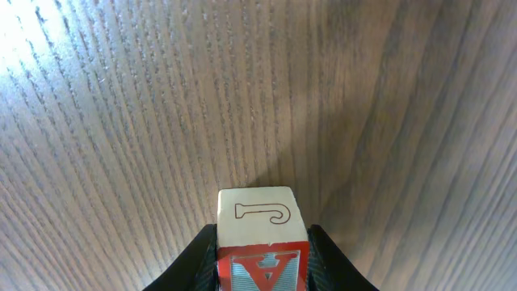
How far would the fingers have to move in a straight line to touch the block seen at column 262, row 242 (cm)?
1.5cm
